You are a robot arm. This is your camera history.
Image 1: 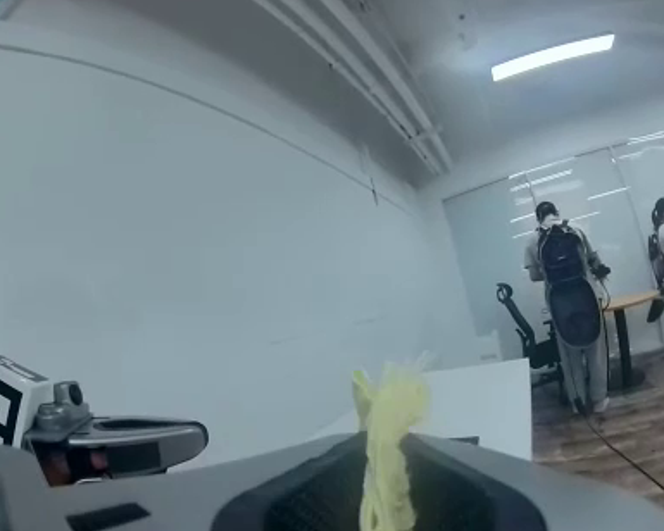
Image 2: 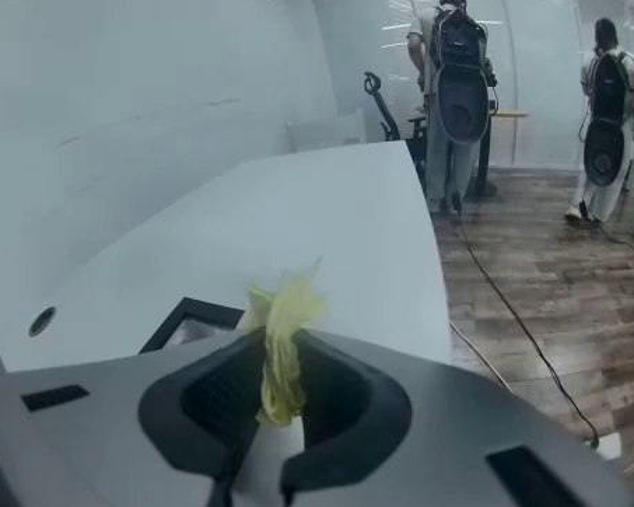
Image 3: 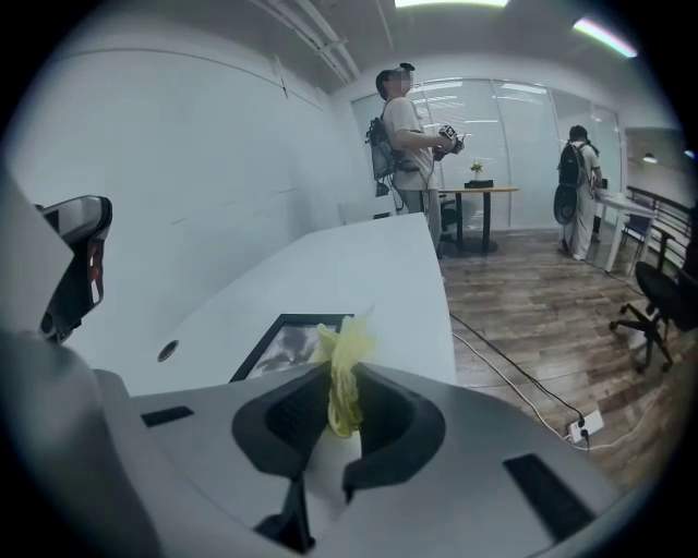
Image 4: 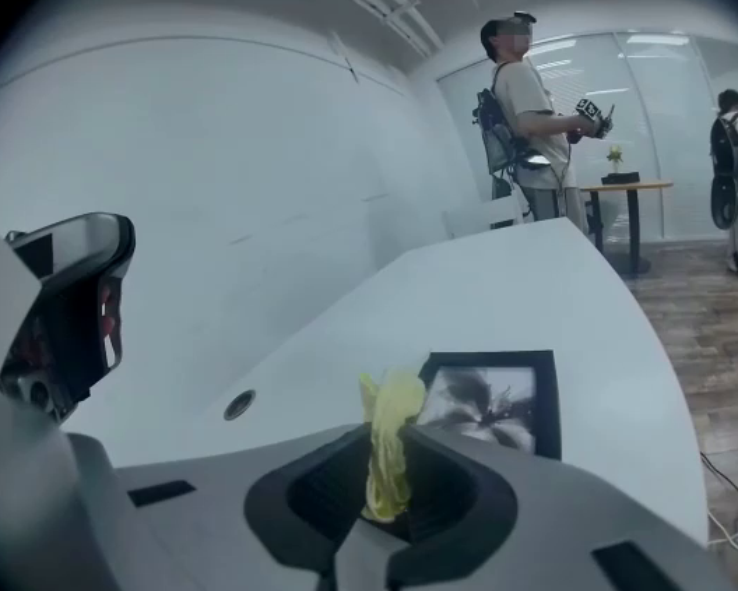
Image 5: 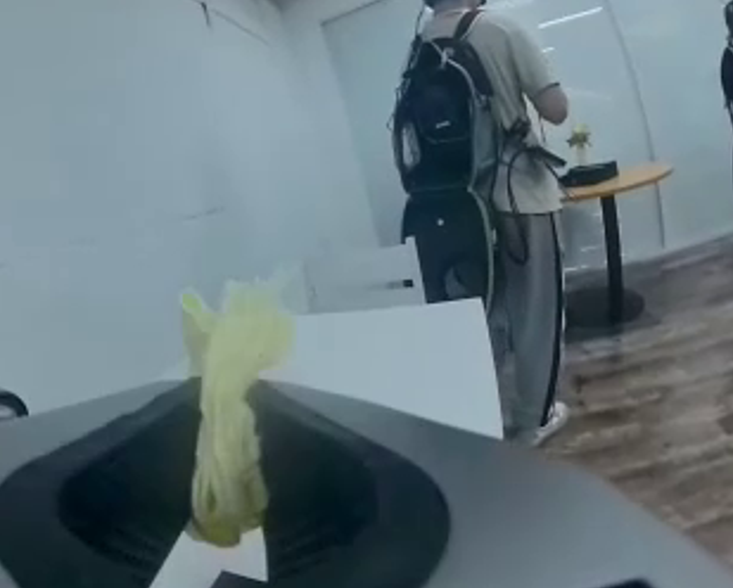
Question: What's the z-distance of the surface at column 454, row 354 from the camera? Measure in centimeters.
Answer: 61

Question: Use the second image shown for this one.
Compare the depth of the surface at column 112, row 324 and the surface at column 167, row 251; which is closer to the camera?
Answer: surface at column 112, row 324

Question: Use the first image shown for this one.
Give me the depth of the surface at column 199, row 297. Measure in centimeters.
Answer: 88

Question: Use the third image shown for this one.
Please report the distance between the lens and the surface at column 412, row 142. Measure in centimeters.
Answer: 75

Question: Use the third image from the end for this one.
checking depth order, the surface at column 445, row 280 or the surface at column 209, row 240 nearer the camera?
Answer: surface at column 209, row 240

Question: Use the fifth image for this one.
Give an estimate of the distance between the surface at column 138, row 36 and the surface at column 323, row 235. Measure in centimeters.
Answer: 160

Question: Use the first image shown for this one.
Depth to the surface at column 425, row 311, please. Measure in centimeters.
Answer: 218

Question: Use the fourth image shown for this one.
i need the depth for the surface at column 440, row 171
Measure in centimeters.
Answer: 194

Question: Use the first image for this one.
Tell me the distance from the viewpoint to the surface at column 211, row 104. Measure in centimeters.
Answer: 115

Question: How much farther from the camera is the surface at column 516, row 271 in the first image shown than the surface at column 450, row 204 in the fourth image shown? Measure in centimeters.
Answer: 34

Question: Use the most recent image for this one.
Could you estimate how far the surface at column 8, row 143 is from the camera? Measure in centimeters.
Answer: 48

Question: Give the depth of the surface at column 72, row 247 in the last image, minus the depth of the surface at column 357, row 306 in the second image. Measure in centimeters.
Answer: 50

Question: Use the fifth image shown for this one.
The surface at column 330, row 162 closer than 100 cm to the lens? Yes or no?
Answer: No.

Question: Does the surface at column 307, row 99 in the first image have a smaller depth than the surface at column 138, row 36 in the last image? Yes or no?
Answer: No.

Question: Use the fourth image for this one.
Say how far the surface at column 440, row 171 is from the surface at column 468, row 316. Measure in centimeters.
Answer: 221

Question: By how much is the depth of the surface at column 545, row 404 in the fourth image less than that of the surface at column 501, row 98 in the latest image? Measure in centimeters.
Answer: 81

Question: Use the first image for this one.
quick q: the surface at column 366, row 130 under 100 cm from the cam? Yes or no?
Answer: No.

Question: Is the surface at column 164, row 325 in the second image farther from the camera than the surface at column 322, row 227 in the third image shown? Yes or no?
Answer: No.

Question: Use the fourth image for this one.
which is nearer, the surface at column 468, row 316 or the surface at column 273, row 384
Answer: surface at column 468, row 316

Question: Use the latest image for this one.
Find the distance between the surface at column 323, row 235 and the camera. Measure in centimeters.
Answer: 229

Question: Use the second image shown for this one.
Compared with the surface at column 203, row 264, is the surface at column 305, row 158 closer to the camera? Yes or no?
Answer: No.

